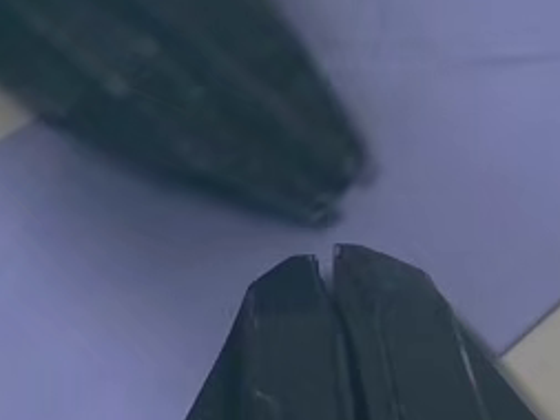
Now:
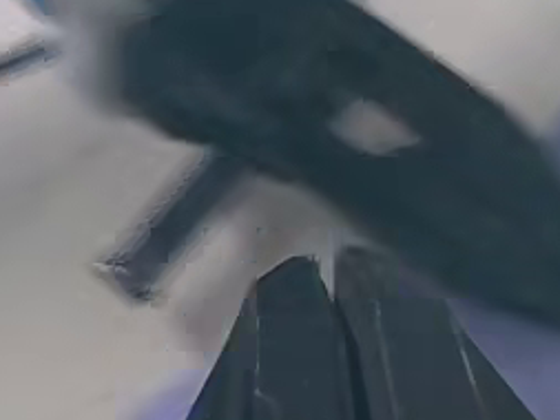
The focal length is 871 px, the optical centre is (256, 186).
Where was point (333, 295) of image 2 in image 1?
on the gripper
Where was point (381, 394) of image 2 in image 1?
on the gripper
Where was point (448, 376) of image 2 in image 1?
on the gripper
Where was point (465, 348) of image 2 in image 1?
on the gripper
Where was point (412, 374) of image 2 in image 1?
on the gripper
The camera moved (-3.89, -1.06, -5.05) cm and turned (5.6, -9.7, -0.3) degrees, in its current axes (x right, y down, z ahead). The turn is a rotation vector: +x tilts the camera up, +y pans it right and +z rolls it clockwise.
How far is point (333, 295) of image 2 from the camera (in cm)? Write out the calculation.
Match in image 1: it moves with the camera, so can't triangulate
Depth by eye ≈ 8.4 cm
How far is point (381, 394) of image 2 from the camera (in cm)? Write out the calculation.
Match in image 1: it moves with the camera, so can't triangulate
Depth by eye ≈ 6.7 cm
